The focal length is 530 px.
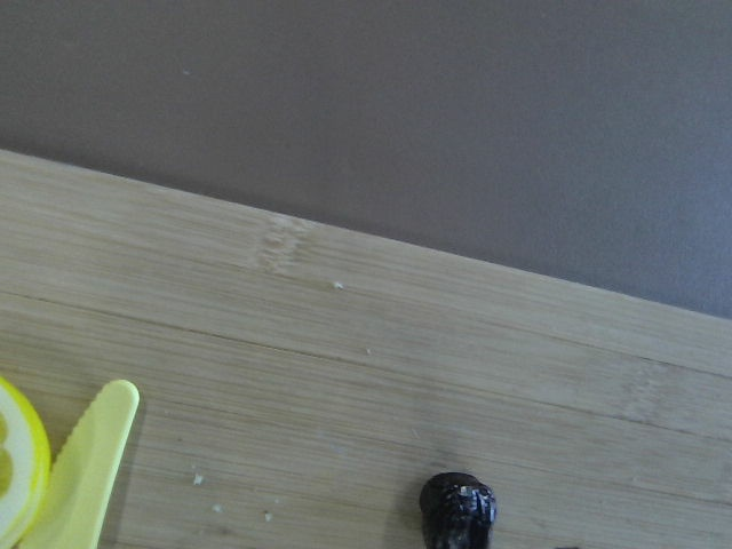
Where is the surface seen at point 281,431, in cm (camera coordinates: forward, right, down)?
(17.8, -2.8, 5.2)

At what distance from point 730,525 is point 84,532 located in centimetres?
23.1

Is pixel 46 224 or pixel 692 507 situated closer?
pixel 46 224

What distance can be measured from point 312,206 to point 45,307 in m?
0.090

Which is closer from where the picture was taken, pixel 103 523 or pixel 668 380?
pixel 103 523

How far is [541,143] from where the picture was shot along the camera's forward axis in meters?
0.202

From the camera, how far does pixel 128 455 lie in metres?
0.169

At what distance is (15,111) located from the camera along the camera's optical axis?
17.3cm

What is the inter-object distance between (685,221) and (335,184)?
0.458 feet

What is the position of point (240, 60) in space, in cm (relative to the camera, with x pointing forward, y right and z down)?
(18.4, -4.3, -7.5)

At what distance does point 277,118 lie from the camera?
186mm

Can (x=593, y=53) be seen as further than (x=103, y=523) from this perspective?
Yes

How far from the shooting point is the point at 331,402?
181 millimetres

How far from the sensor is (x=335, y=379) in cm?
18.1

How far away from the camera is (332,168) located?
0.189m

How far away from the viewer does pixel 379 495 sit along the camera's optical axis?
184 mm

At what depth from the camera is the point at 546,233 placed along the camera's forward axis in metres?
0.201

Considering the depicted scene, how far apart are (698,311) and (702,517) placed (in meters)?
0.079

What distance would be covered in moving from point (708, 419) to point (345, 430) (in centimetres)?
14.0

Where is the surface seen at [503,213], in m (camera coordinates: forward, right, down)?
(0.199, 0.051, -0.024)

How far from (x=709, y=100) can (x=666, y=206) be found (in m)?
0.048
